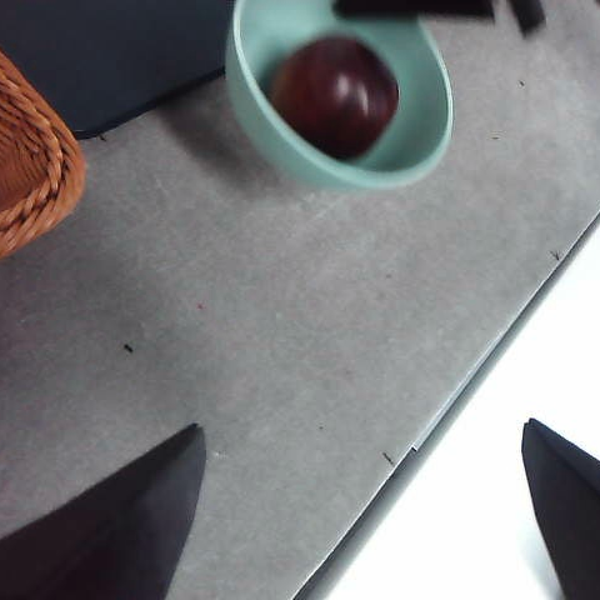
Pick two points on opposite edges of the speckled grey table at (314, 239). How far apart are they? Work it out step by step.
Actual size ≈ 25.8 cm
Edge pixels: (155, 110), (473, 369)
Apparent size = sqrt((473 - 155)^2 + (369 - 110)^2) = 410 px
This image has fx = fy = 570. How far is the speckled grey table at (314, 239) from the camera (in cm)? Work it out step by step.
Depth = focal length * actual size / apparent size = 570 * 25.8 / 410 = 35.9 cm
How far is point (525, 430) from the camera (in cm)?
12.1
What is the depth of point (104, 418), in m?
0.282
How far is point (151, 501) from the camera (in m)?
0.097
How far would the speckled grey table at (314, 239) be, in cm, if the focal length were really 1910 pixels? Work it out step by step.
Depth = focal length * actual size / apparent size = 1910 * 25.8 / 410 = 120.2 cm
